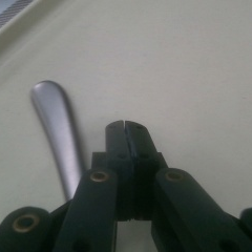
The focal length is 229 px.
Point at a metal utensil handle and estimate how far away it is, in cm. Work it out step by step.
Position in the image: (56, 126)
Opposite edges: (49, 143), (78, 132)
Span in the image = √((78 − 49)² + (143 − 132)²) = 31 px
Physical span ≈ 1.5 cm
Distance = focal length × physical span / span in the image = 229 × 1.5 / 31 = 11.1 cm
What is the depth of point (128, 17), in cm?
14.8
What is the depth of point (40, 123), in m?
0.12
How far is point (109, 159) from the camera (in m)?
0.07
